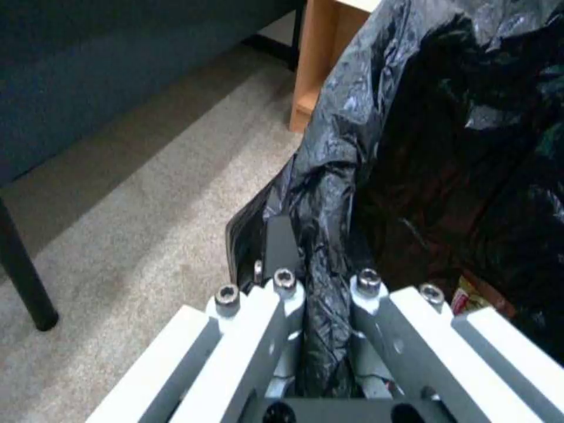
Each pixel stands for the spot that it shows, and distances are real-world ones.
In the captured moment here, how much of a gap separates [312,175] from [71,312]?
1.536ft

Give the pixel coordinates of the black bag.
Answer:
(329, 194)

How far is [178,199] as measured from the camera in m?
0.595

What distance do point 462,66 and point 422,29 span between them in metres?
0.035

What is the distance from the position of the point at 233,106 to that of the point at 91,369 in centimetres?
62.4

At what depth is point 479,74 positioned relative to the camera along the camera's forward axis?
15.1cm

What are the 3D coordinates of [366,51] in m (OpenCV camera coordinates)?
(0.038, -0.054, 0.128)

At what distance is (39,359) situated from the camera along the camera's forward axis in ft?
1.261

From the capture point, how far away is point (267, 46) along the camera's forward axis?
1.128 m

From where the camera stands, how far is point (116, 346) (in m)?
0.408

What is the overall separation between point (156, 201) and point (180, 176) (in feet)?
0.246

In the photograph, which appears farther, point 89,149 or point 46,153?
point 89,149

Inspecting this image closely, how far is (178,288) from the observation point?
47.7cm

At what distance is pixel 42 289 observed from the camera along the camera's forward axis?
0.390 metres

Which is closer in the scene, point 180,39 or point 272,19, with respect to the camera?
point 180,39

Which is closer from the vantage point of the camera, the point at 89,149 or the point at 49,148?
the point at 49,148

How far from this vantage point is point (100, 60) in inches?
13.89

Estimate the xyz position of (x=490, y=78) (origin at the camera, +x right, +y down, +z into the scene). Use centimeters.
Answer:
(11.2, -5.3, 15.2)
